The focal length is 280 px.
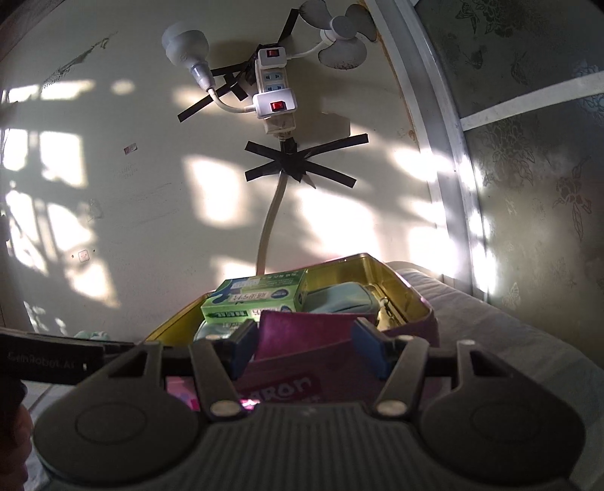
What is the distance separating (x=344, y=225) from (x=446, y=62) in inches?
14.92

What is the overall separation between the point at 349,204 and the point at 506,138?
12.28 inches

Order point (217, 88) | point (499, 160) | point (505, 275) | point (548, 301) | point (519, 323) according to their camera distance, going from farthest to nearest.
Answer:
1. point (217, 88)
2. point (505, 275)
3. point (499, 160)
4. point (548, 301)
5. point (519, 323)

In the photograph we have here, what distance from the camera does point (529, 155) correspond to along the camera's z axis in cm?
28.5

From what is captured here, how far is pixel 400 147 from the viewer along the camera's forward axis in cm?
50.8

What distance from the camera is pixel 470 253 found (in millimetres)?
504

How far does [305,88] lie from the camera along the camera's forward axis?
1.554ft

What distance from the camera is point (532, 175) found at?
0.294 m

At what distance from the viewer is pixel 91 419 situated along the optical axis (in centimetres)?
4.1

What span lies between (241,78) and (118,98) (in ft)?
0.952

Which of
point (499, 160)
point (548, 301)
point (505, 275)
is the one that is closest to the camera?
point (548, 301)

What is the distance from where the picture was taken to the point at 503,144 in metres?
0.332

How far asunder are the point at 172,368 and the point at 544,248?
0.456 meters

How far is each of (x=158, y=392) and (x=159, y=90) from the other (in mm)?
610

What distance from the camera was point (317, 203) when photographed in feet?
1.695

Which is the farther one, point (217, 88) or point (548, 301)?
point (217, 88)

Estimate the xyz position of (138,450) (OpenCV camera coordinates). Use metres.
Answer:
(-0.033, 0.037, 0.037)

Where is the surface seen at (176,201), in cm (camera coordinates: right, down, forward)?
(-25.6, -11.4, 49.5)

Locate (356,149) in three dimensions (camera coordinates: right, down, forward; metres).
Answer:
(0.092, -0.210, 0.503)

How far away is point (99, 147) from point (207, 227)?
328 mm

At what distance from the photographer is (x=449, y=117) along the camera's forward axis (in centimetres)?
42.8

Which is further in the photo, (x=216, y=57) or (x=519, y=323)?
(x=216, y=57)
